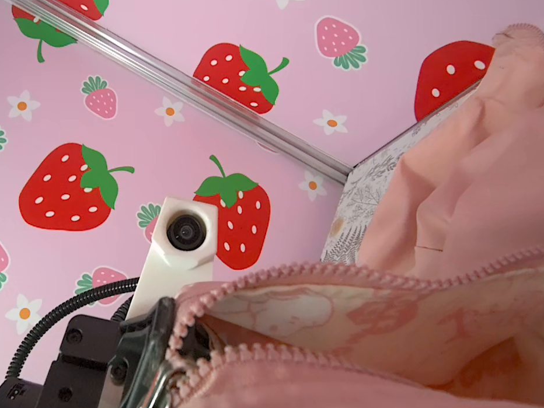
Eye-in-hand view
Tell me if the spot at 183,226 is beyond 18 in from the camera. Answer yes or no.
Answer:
No.
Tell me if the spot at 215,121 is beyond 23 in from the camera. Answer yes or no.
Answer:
Yes.
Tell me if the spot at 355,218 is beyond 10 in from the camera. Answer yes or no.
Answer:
Yes.
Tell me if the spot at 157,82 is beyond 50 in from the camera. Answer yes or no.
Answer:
No.
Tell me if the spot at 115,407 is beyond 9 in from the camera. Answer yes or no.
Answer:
No.
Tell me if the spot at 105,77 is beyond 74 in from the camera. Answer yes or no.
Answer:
No.
